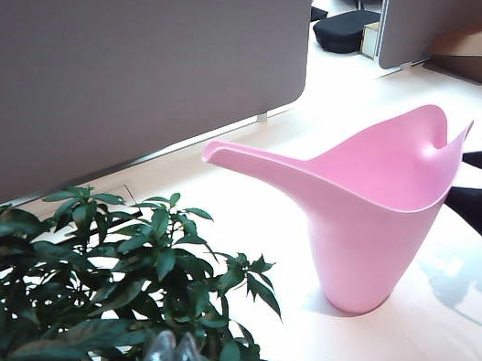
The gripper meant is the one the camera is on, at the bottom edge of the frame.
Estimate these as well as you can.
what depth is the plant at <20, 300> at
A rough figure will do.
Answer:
The depth at the plant at <20, 300> is 0.19 metres.
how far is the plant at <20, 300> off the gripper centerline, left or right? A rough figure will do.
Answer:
The lateral move that lines the hand up with the plant at <20, 300> is 0.08 metres to the left.
